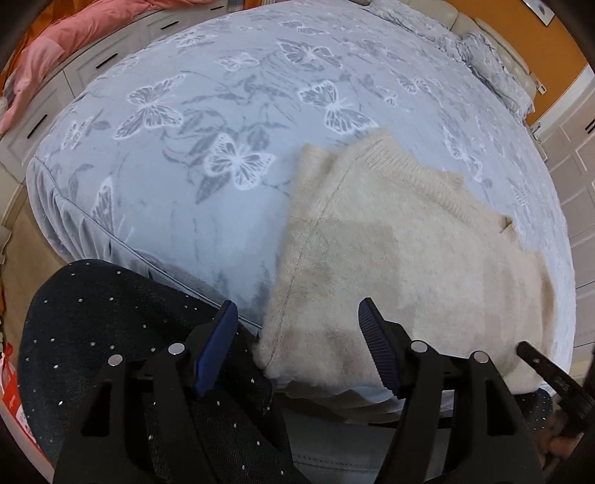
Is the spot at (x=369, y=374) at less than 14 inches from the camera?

yep

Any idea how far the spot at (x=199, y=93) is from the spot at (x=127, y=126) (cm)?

10.3 centimeters

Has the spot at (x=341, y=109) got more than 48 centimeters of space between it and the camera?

nope

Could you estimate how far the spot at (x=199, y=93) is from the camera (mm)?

235 millimeters

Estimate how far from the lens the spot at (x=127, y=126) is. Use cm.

19.7 centimeters

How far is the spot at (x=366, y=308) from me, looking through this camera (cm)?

10.9 centimeters

